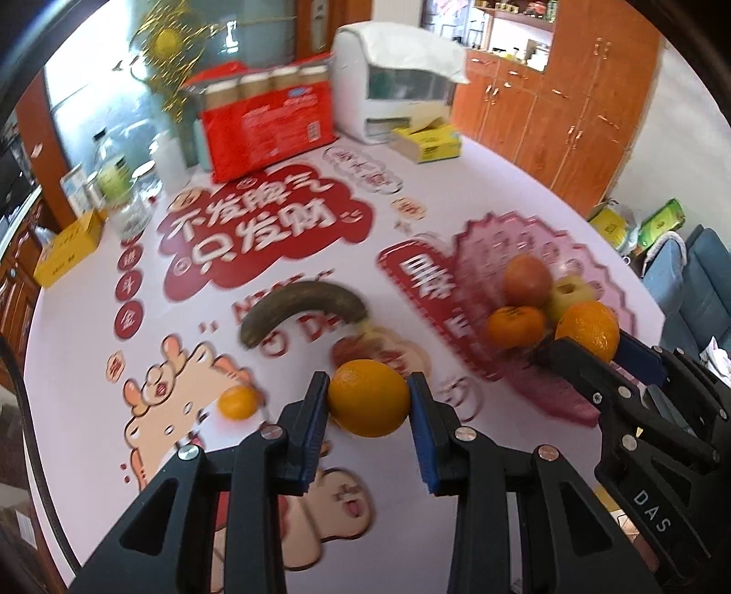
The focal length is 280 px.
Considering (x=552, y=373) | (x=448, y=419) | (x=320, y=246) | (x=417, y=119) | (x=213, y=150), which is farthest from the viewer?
(x=417, y=119)

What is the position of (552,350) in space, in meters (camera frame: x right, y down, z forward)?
(0.091, 0.020, 0.113)

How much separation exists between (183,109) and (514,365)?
76.9 centimetres

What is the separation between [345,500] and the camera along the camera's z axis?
0.192m

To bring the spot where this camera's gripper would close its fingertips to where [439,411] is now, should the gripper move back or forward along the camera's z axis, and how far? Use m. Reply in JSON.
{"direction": "back", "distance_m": 0.042}

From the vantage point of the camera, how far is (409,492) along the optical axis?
198 mm

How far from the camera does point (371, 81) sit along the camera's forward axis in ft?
1.364

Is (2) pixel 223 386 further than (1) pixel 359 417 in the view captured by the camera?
Yes

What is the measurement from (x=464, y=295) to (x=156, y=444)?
0.332 meters

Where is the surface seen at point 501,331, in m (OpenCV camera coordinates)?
(0.127, 0.020, 0.236)

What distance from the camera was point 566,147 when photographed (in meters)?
1.209

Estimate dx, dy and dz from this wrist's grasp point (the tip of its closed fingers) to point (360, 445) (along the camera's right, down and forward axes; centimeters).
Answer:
(-0.2, 8.1, 9.0)

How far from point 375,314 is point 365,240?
11.7 centimetres

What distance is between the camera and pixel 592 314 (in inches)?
4.04

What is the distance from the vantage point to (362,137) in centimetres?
53.3

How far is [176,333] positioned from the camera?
0.876ft

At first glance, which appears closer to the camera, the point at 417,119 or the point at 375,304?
the point at 375,304

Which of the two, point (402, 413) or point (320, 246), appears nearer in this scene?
point (402, 413)

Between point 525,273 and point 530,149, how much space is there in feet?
6.084

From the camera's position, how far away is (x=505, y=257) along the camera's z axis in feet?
1.053

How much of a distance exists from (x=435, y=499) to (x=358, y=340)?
161 mm

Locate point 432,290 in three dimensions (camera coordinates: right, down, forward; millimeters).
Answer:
(80, -23, 322)

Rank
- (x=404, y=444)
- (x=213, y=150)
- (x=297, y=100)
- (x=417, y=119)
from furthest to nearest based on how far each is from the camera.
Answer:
(x=417, y=119), (x=297, y=100), (x=213, y=150), (x=404, y=444)

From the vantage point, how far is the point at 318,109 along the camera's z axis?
0.459 m

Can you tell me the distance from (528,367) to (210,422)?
0.331m

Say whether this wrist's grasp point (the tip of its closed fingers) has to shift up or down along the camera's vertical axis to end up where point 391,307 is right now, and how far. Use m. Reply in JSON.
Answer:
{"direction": "up", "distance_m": 0.037}

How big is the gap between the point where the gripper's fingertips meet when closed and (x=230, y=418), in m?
0.151
